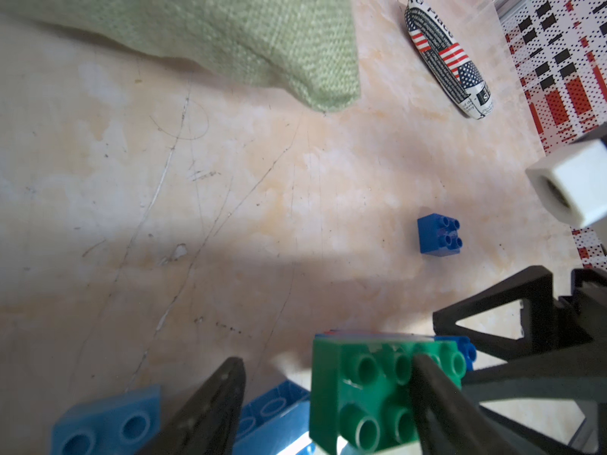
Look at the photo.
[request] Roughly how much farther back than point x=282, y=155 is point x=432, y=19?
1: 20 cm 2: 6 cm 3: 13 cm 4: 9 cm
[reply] 4
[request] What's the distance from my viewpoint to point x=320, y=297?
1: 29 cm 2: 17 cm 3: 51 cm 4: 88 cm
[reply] 2
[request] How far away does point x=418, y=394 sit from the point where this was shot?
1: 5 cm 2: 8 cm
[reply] 2
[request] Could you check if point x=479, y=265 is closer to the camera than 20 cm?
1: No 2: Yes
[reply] 1
